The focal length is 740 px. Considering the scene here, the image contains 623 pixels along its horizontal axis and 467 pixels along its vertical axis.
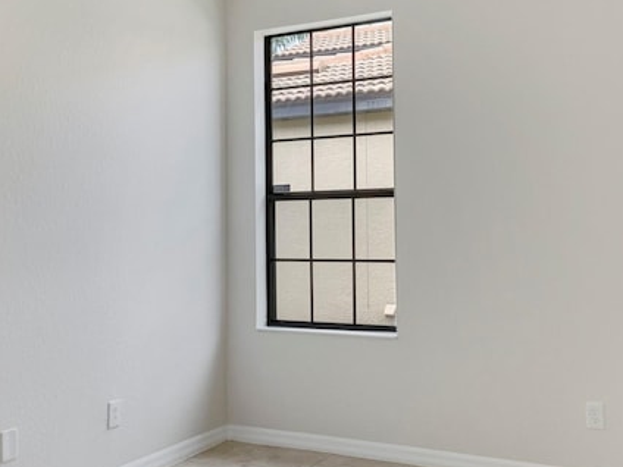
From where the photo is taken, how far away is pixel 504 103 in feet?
11.7

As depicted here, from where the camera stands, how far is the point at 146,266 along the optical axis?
3.79 m

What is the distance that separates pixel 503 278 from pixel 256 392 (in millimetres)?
1578

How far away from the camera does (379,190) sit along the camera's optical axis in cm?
400

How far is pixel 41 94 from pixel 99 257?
79 centimetres

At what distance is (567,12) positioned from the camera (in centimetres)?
344

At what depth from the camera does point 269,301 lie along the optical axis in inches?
172

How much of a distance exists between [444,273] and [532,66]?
1.10 meters

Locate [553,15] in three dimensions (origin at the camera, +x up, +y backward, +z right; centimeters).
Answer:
(103, -347, 115)

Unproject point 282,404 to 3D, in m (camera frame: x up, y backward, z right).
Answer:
(-0.96, -4.21, -0.16)

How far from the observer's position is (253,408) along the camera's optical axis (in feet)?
14.1

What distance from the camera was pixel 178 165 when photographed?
400 cm

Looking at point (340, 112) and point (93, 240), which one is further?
point (340, 112)

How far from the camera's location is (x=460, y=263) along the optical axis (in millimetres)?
3699

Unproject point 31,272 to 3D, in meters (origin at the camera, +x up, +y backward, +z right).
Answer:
(-0.16, -3.17, -1.18)

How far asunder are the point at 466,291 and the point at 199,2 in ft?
7.13

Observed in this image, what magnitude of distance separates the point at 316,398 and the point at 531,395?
1.16 meters

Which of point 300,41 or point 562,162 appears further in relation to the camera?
point 300,41

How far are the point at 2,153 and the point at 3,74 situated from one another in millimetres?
325

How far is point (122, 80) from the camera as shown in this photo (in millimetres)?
3637

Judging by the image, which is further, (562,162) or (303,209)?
(303,209)
